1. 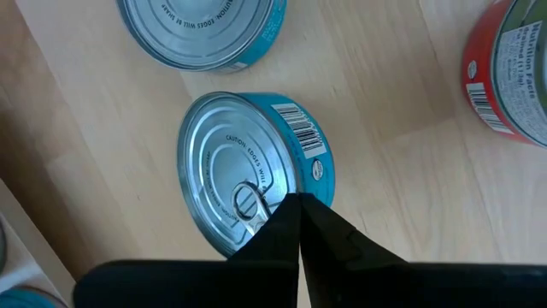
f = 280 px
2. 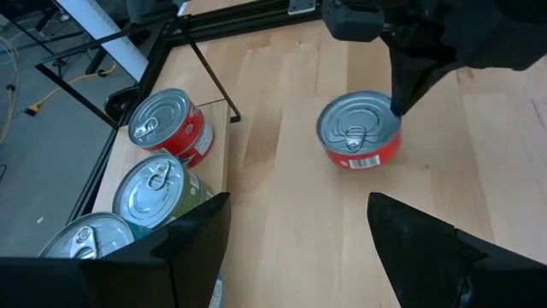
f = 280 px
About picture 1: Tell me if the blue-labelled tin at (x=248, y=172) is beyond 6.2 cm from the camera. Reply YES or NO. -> YES
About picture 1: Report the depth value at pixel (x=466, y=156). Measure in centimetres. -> 15.2 cm
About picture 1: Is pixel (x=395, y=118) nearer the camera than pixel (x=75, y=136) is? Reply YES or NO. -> YES
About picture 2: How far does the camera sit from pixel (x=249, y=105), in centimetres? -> 44.4 cm
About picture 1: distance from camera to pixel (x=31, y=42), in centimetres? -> 19.7 cm
